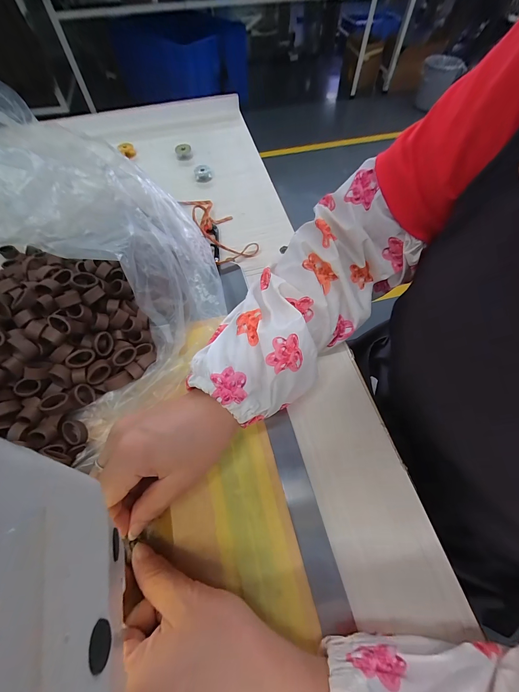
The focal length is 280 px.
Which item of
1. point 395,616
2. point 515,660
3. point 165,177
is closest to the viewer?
point 515,660

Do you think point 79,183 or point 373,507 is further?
point 79,183

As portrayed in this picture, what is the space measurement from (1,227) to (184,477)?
0.236m

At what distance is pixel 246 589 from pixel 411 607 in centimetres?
11.0

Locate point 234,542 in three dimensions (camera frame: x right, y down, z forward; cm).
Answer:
(-1.8, 14.1, 20.2)

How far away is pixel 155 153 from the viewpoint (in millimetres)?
431

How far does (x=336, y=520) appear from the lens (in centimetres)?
20.9

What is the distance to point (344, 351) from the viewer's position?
0.916ft

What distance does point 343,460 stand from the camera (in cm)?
23.2

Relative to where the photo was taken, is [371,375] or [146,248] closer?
[146,248]

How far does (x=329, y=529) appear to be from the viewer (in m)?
0.207

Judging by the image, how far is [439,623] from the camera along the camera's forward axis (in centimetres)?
18.3

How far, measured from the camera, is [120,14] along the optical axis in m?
1.750

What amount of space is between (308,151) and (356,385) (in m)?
2.396

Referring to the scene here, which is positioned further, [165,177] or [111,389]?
[165,177]

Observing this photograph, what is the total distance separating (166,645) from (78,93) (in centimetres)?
256.7

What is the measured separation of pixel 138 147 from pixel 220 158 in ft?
0.422

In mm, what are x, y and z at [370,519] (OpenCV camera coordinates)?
(82, 129, 209)

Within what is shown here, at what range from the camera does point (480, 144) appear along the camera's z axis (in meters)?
0.157

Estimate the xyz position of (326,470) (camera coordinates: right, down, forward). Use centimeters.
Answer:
(5.4, 10.0, 22.8)

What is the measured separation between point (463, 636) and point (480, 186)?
276mm

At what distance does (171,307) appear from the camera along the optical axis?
0.267 meters

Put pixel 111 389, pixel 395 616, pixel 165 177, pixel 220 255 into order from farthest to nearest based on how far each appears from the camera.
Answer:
pixel 165 177, pixel 220 255, pixel 111 389, pixel 395 616
